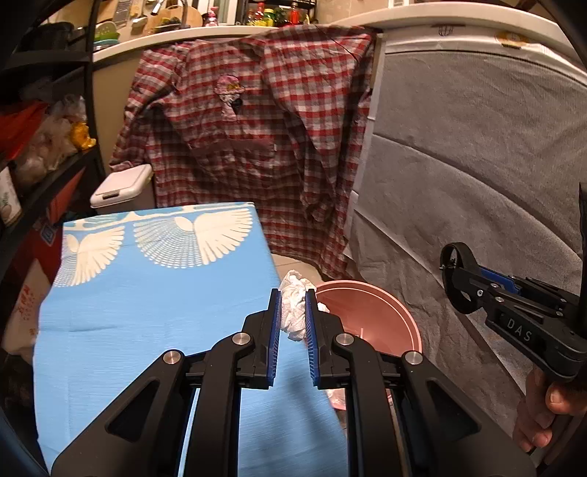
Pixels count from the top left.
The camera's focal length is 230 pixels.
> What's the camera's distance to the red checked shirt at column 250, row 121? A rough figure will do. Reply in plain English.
Approximately 590 millimetres.
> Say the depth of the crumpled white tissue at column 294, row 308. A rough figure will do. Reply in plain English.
Somewhere near 124 millimetres.
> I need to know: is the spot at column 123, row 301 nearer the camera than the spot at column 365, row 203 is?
yes
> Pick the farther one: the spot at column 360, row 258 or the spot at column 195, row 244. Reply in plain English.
I think the spot at column 360, row 258.
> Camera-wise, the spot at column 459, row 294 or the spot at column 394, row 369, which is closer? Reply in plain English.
Going with the spot at column 394, row 369.
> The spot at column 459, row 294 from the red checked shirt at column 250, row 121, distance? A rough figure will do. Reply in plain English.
Looks like 647 millimetres.
